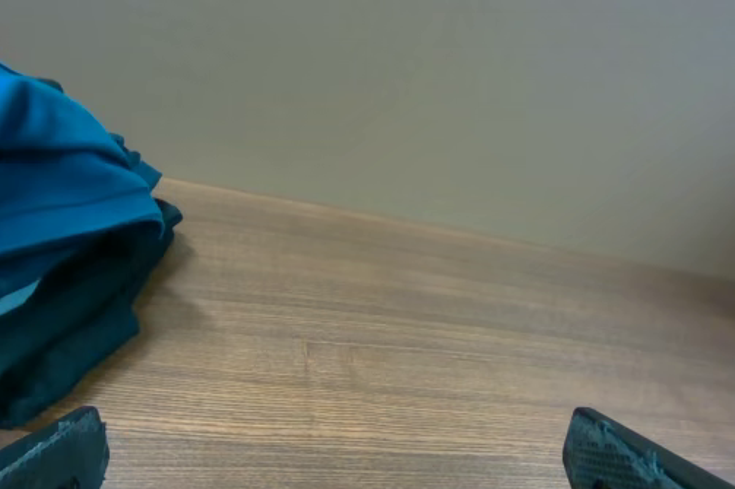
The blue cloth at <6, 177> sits 24.5 cm from the gripper's fingertips.
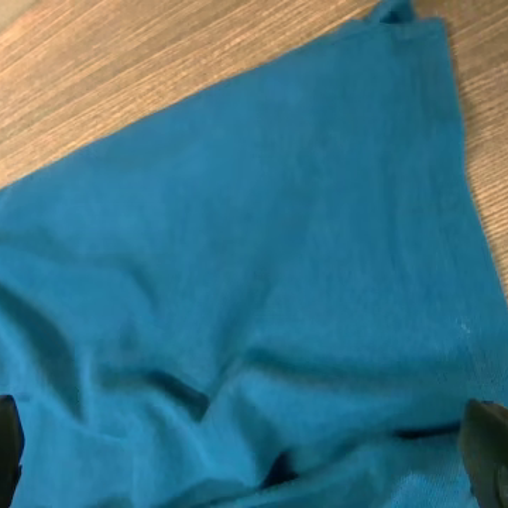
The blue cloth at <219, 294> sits 18.1 cm from the gripper's fingertips.
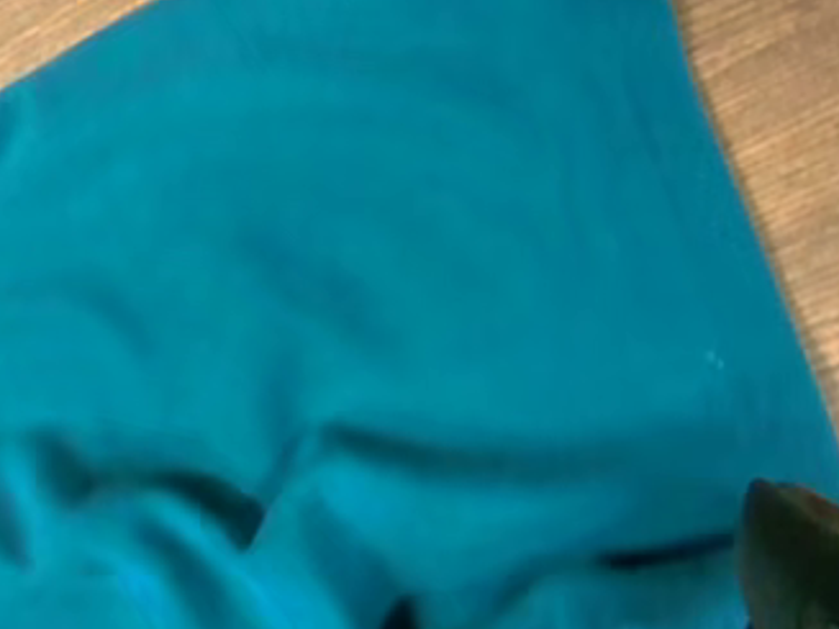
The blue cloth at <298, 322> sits 17.9 cm from the gripper's fingertips.
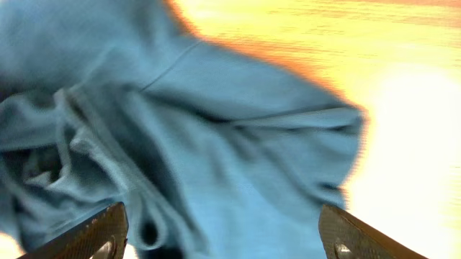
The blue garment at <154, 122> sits 13.0 cm from the gripper's fingertips.
